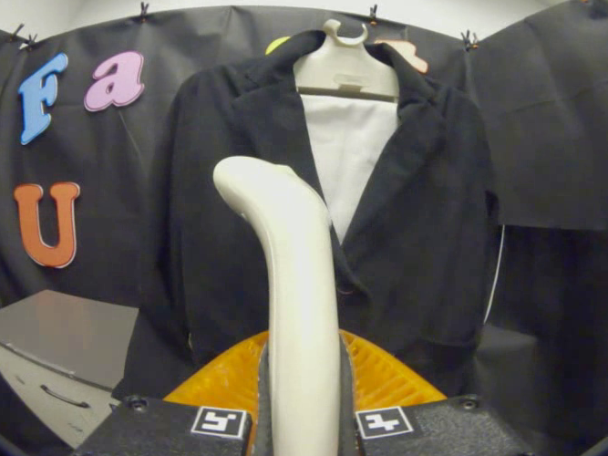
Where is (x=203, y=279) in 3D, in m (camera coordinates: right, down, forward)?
(-0.093, 0.056, 0.259)

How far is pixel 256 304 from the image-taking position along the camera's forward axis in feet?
0.84

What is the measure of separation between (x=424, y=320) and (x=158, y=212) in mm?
314

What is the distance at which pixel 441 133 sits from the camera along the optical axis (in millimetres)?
291

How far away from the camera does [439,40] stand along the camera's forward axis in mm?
779

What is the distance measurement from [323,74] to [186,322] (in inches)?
14.21

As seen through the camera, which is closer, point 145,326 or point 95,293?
point 145,326

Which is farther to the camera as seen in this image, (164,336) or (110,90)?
(110,90)

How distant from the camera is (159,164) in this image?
0.30m

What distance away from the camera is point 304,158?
256 mm

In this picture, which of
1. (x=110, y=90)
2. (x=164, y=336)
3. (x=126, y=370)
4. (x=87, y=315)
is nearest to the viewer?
(x=126, y=370)

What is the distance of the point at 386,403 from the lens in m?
0.08

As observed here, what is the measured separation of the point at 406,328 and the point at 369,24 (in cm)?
102.8

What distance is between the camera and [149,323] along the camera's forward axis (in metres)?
0.32

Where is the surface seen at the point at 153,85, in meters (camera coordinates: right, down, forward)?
(-0.412, -0.435, 0.626)

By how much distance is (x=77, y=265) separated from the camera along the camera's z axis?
0.62 meters

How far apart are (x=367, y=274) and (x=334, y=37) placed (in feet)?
1.08

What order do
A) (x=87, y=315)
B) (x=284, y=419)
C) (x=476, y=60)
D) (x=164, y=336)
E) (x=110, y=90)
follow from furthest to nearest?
(x=476, y=60)
(x=110, y=90)
(x=87, y=315)
(x=164, y=336)
(x=284, y=419)

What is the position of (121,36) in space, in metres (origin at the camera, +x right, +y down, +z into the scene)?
(-0.583, -0.674, 0.578)

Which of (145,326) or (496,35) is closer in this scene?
(145,326)

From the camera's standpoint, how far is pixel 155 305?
30.8cm

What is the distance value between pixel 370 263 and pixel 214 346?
6.85 inches

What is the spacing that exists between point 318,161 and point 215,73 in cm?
17.3
